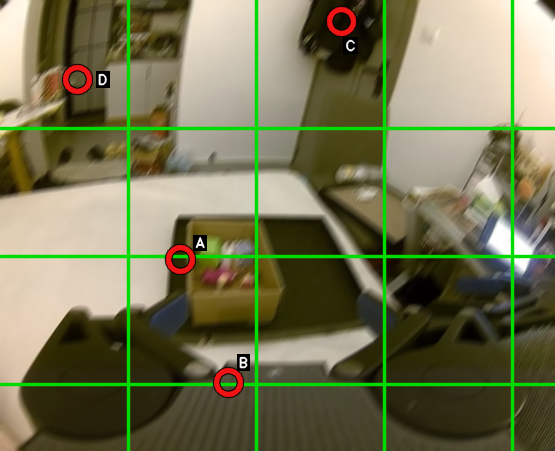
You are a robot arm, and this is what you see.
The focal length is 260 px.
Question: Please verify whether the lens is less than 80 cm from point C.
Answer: No.

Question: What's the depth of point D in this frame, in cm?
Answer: ~202.1 cm.

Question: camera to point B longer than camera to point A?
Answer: No.

